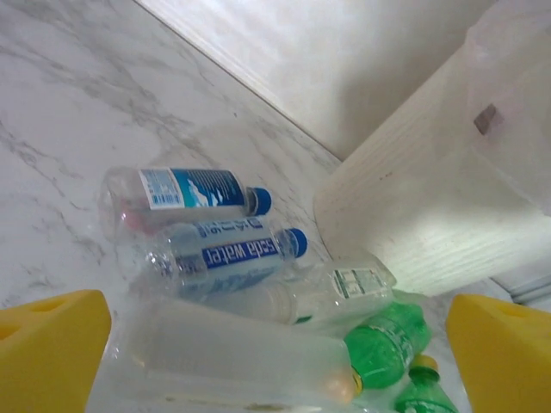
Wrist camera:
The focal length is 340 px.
> Gripper yanks the white-capped bottle seen at (330, 292) sideways, camera view: which way does it go, left or right?
[A] right
[B] left
[B] left
> Suppose the gripper picks items starting from the bottom of the frame and working up. Which of the blue-labelled bottle seen at (198, 260) or the green bottle seen at (383, 344) does it pick first?
[A] the green bottle
[B] the blue-labelled bottle
[A] the green bottle
> If you index the photo as a matrix with rows counted from the top, does the blue-labelled bottle seen at (198, 260) sit in a later row than the green bottle seen at (383, 344)?
[A] yes
[B] no
[B] no
> If this photo were flipped vertically, top to bottom, would the blue-labelled bottle seen at (198, 260) be on the right or left side of the green bottle seen at (383, 344)?
[A] left
[B] right
[A] left
> If this photo were rotated 90 degrees counterclockwise, would the blue-labelled bottle seen at (198, 260) end up above or below the green bottle seen at (383, 344)?
[A] above
[B] below
[B] below
